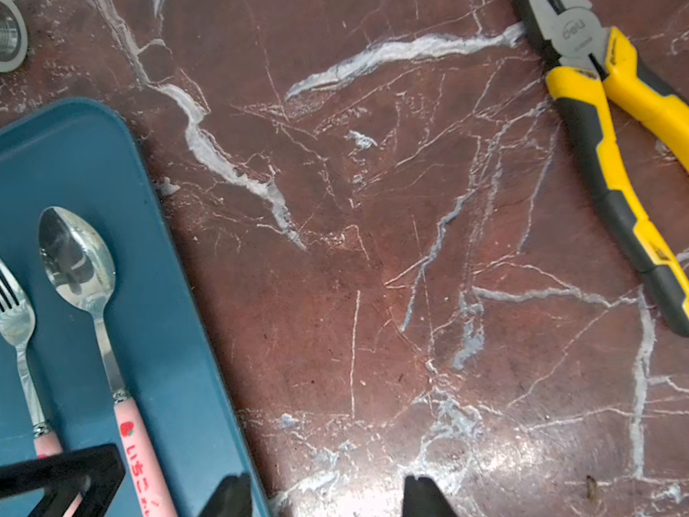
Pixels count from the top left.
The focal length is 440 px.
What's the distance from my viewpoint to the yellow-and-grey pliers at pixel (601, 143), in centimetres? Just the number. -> 19.5
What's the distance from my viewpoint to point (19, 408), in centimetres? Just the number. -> 23.4
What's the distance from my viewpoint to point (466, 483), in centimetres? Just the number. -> 22.0
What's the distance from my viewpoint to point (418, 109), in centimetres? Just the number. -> 21.9
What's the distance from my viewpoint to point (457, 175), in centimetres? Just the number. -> 21.8
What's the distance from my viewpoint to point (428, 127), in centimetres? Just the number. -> 21.9
